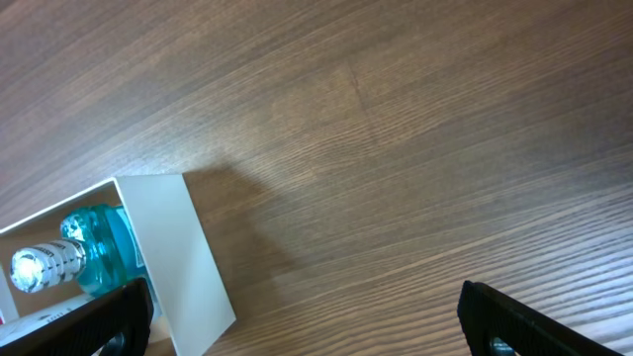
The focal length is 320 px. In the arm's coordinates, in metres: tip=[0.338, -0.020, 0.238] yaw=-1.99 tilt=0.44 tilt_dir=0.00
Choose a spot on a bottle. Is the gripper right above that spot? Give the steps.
Bottle: pixel (85, 246)
Spot straight below the gripper: (358, 203)
Gap right in the picture ≈ -0.206 m
Gap up in the picture ≈ -0.026 m
Picture right, in the arm's axes = (cos(yaw), sin(yaw)) = (cos(-1.99), sin(-1.99)) = (-0.407, -0.913)
Picture up, in the arm's axes = (-sin(yaw), cos(yaw)) = (0.913, -0.407)
Move = gap right × picture right + gap up × picture up = -0.206 × (-0.407, -0.913) + (-0.026) × (0.913, -0.407) = (0.060, 0.199) m
Target = tip + move = (0.338, -0.020) + (0.060, 0.199) = (0.398, 0.179) m
Distance to move = √(0.060² + 0.199²) = 0.208 m
Lined up (within 0.02 m)? 0.208 ≥ 0.02, so no
